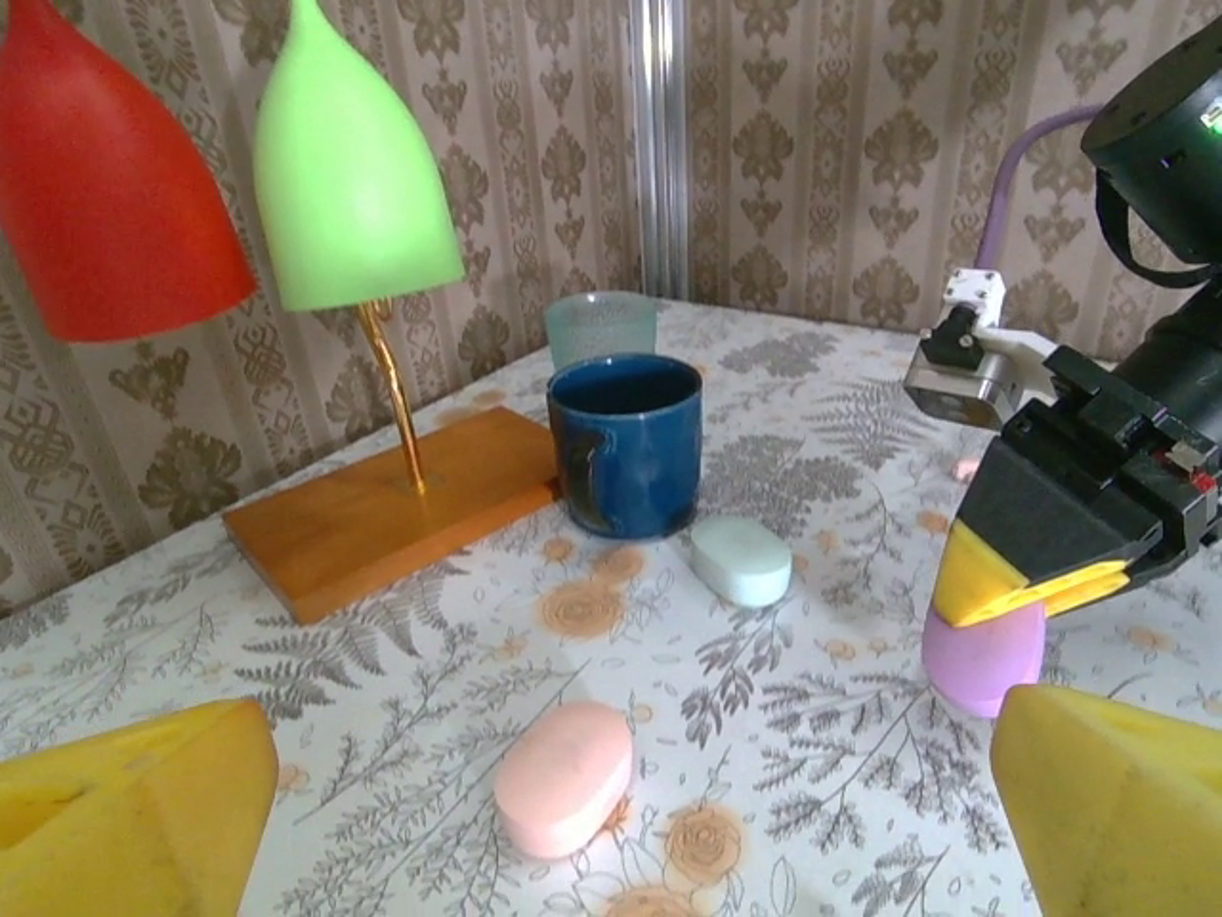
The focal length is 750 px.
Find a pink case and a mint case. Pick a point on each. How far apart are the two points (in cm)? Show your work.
Pink case: pixel (564, 774), depth ~ 26.8 cm
Mint case: pixel (743, 558), depth ~ 37.4 cm
Gap across the image ~ 10.4 cm
Depth gap = 37.4 - 26.8 = 10.6 cm
Distance = sqrt(gap across the image**2 + depth gap**2) = sqrt(10.4**2 + 10.6**2) = 14.8 cm
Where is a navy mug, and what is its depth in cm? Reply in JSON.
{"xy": [629, 446], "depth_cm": 39.7}
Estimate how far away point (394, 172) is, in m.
0.31
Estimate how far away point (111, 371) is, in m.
0.44
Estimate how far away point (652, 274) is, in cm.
88.0
